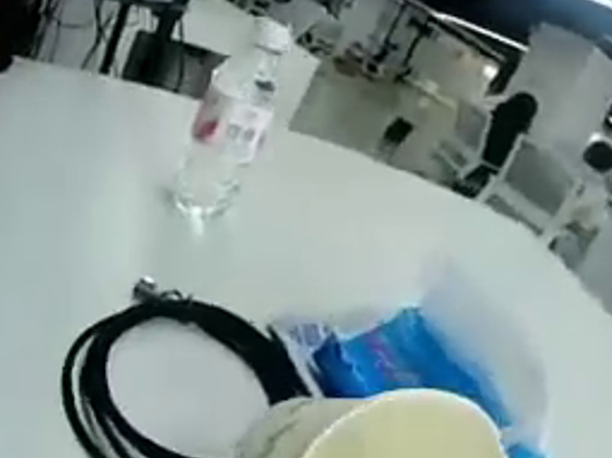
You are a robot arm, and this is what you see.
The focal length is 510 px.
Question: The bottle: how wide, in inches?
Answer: 2.3

